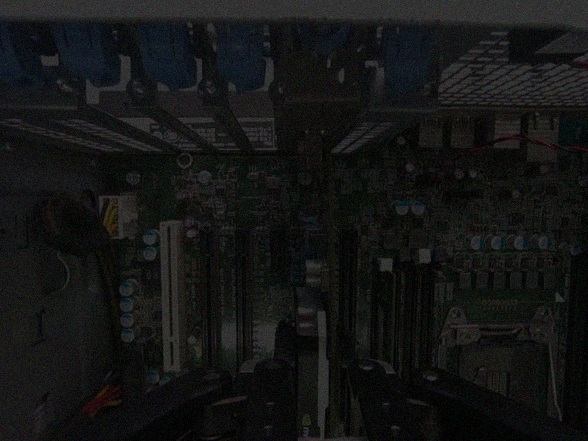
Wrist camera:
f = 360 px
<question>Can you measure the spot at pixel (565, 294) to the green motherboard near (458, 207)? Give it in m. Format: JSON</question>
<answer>{"answer_m": 0.088}</answer>
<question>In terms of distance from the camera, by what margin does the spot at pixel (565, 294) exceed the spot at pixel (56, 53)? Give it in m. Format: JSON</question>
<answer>{"answer_m": 0.124}</answer>
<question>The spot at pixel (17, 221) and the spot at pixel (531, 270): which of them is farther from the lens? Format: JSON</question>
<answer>{"answer": "spot at pixel (531, 270)"}</answer>
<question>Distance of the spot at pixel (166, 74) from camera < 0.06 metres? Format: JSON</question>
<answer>{"answer": false}</answer>
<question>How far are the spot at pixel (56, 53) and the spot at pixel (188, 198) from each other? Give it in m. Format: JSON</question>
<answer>{"answer_m": 0.118}</answer>
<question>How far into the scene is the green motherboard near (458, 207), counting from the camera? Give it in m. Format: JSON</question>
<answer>{"answer_m": 0.216}</answer>
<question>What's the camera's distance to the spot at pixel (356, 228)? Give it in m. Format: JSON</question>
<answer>{"answer_m": 0.215}</answer>
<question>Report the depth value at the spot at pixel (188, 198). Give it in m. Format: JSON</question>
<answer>{"answer_m": 0.211}</answer>
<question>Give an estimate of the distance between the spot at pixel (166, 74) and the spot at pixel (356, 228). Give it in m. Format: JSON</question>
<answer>{"answer_m": 0.147}</answer>
